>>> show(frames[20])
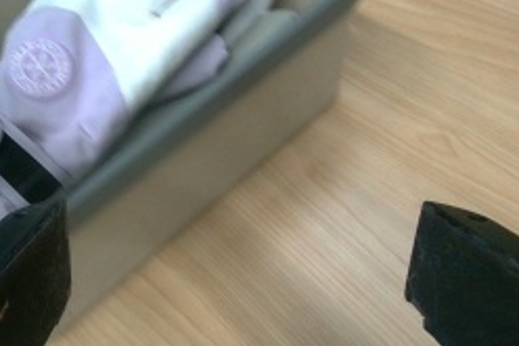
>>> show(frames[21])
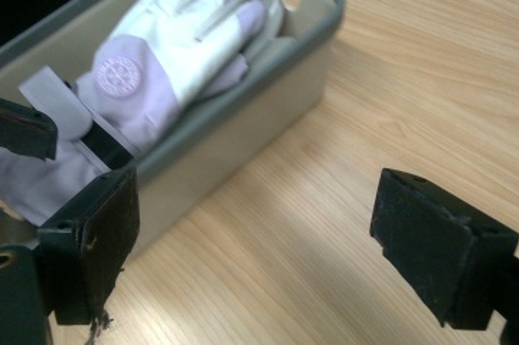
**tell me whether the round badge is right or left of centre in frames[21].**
Left

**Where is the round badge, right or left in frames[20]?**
Left

